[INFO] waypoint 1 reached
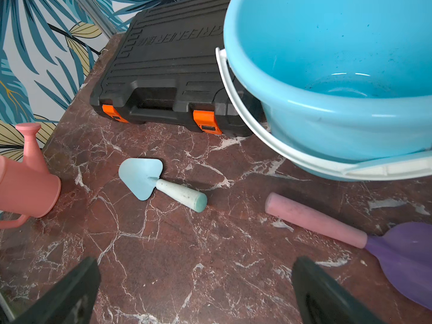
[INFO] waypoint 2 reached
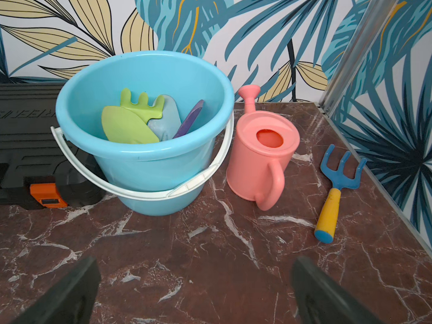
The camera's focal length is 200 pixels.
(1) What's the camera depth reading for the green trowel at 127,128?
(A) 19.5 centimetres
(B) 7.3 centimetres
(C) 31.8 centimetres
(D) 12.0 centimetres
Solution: C
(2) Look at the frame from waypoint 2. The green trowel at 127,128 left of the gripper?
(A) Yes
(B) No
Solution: A
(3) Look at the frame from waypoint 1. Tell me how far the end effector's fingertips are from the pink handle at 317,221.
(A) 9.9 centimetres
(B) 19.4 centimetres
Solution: B
